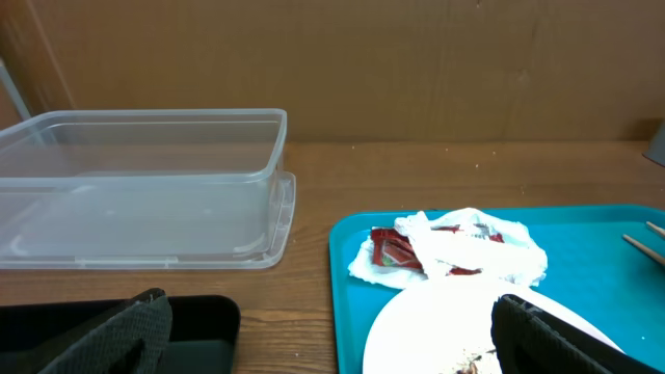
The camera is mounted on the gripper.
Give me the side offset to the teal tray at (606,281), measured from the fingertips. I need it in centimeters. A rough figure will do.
Right 26 cm

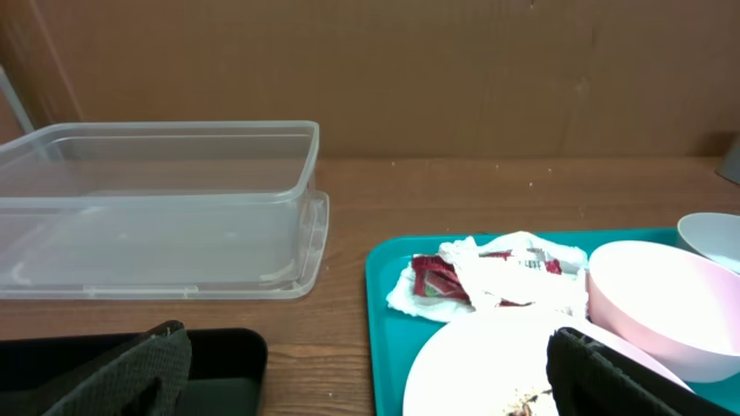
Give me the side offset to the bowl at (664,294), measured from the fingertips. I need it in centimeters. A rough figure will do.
Right 25 cm

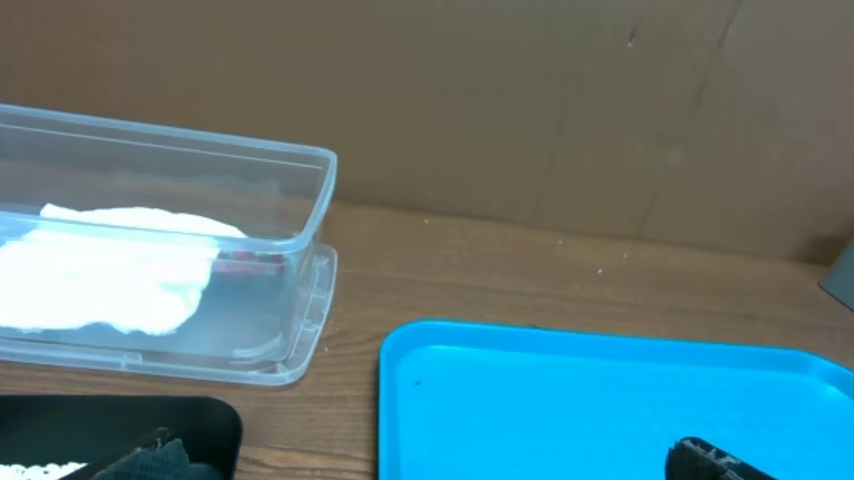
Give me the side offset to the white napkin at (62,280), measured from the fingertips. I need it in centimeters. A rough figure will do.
Left 22 cm

